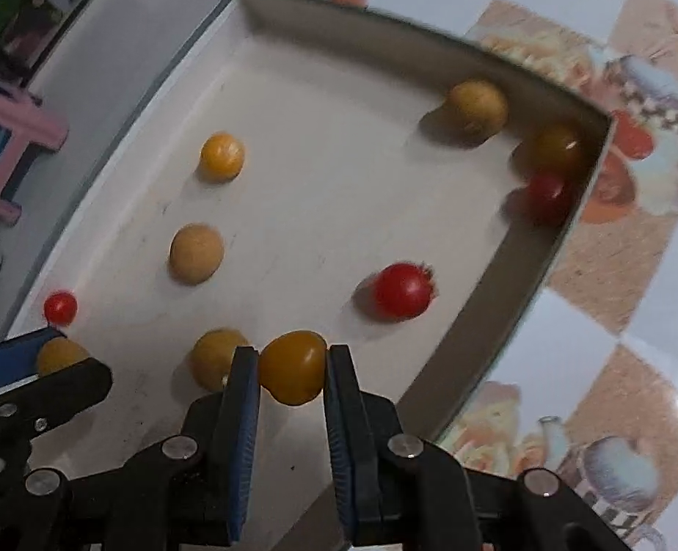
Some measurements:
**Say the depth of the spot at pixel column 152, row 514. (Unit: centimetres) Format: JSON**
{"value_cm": 6.1}

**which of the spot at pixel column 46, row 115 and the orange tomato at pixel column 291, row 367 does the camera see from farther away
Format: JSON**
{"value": "spot at pixel column 46, row 115"}

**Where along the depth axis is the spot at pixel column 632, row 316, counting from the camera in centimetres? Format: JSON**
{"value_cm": 15.7}

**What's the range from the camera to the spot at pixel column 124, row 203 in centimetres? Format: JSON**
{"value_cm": 23.9}

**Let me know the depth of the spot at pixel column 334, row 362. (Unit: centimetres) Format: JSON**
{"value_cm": 11.4}

